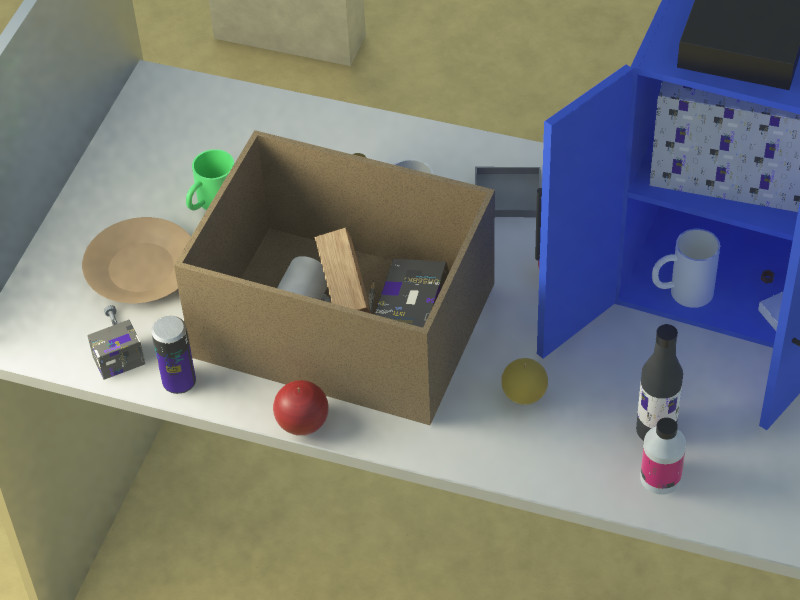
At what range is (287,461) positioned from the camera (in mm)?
3947

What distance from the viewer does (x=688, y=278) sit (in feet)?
9.800

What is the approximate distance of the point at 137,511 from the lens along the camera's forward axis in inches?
152.77

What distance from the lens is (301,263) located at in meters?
3.030

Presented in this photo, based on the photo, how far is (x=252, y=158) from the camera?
9.931 ft

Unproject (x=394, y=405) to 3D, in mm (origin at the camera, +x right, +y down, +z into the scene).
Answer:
(-8, 160, 2913)

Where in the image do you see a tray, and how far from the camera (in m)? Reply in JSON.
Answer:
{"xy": [511, 189], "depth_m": 3.226}

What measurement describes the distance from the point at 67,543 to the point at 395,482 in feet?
2.226

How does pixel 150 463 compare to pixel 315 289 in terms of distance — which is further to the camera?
pixel 150 463

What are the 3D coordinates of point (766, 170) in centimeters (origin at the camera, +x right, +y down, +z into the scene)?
(52.9, -18.7, 277.6)

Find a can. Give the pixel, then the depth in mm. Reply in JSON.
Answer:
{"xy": [173, 354], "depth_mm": 2895}

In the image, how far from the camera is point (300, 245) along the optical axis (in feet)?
10.369

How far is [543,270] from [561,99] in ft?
6.004

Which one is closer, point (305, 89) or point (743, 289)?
point (743, 289)

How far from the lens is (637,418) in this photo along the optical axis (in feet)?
9.442

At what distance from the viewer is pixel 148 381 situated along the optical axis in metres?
2.992

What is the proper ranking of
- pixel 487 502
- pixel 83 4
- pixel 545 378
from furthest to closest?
1. pixel 487 502
2. pixel 83 4
3. pixel 545 378

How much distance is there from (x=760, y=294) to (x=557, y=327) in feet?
1.128

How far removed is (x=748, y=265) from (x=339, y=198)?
665 millimetres
